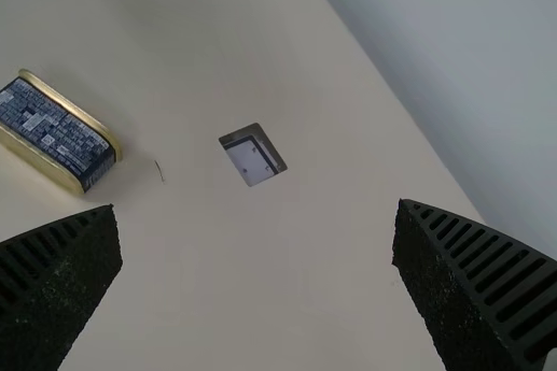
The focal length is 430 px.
Grasp planning: width of the dark blue label, in cm? Roughly is fine.
Something like 4 centimetres.
Next, the distance between the navy-and-gold metal can near (39, 125) and the dark blue label near (19, 106). (Unit: cm) Roughly is fine.
Around 2 centimetres.
